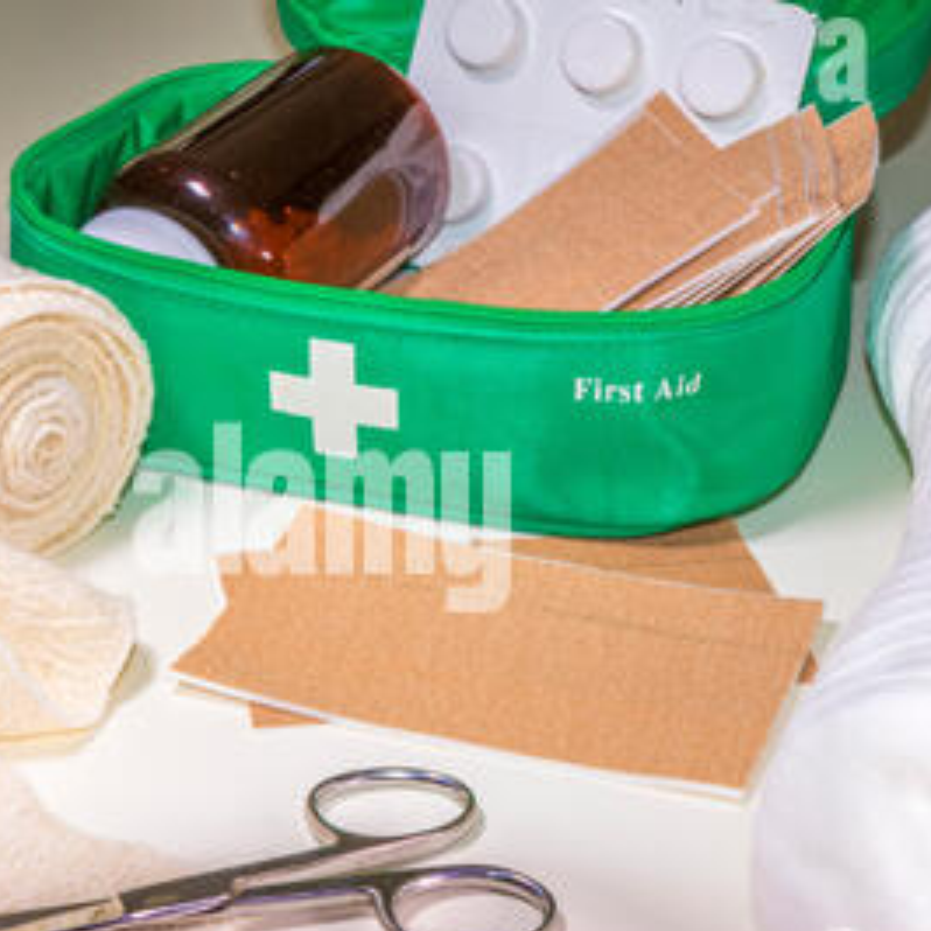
How far would I have to move to get from the spot at (855, 771) to the scissors handle at pixel (418, 894) in a straight line, in millimetres?
about 75 mm
The scissors blade at pixel (89, 915) is less than 350 mm from camera, true?
nope
How far off is the spot at (68, 253) from whoever took this picture, in millimetres?
about 616 mm
What's the distance to the brown glass medicine bottle from the camera position, in millimetres?
about 642 mm
Give the depth of the scissors handle at pixel (418, 894) relative to the camera. I need it in millimetres.
about 509 mm
Which has more distance from the camera: the spot at (131, 757) or the spot at (855, 771)?
the spot at (131, 757)
So is the metal scissors further from the camera than 350 mm, would you say?
yep
Give the depth of the spot at (288, 341) relative to the camera. I need it in millimetres.
about 605 mm
